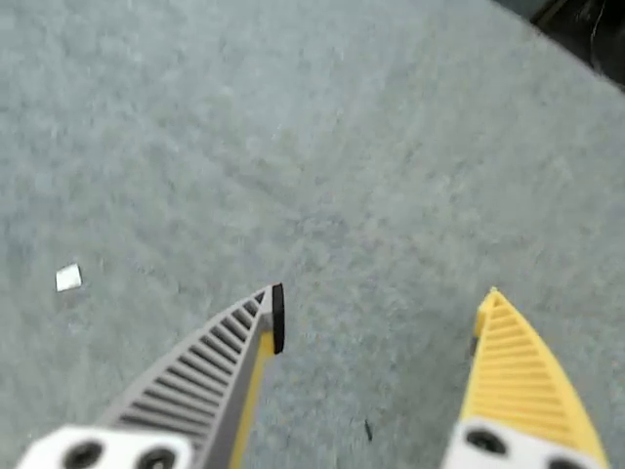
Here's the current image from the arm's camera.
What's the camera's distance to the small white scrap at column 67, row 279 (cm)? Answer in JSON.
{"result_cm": 28.1}
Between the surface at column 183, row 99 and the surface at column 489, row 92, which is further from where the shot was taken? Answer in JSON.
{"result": "surface at column 489, row 92"}
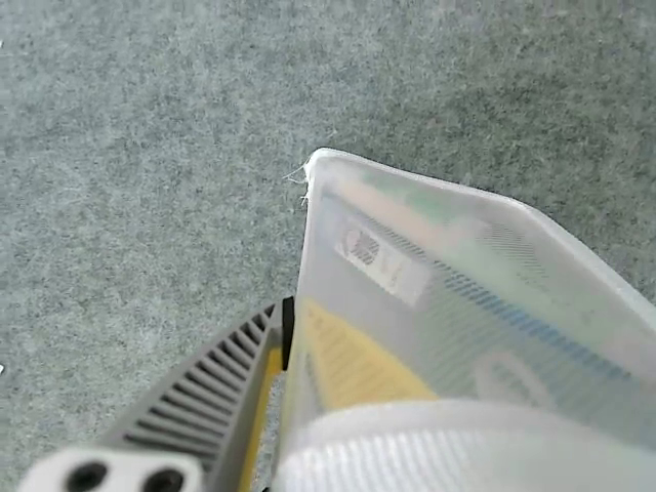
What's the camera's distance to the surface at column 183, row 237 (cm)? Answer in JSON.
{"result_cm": 23.4}
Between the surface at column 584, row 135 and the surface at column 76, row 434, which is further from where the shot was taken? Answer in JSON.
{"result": "surface at column 76, row 434"}
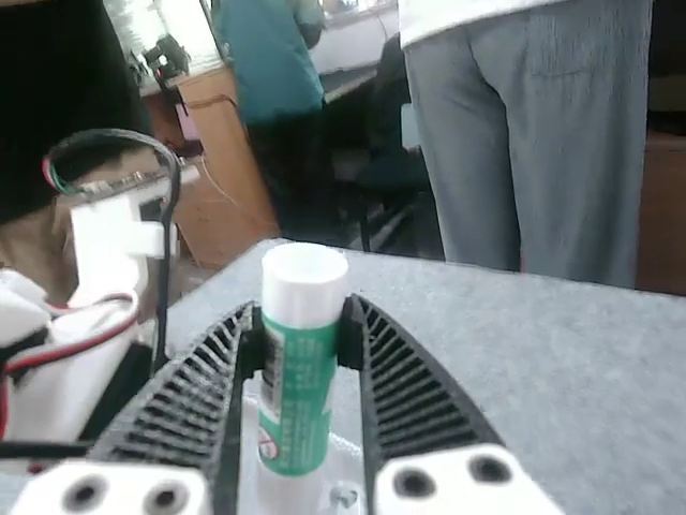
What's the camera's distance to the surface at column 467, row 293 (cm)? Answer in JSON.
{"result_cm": 55.3}
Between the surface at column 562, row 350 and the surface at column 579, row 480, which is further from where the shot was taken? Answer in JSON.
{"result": "surface at column 562, row 350"}
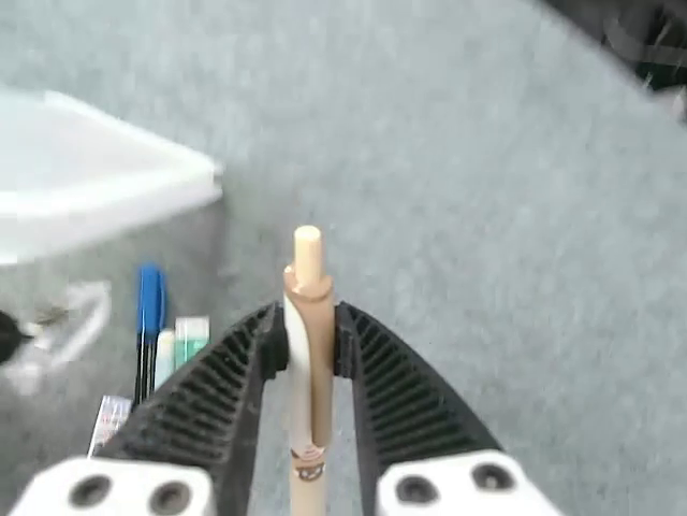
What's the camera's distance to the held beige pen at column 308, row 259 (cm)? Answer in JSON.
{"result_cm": 12.0}
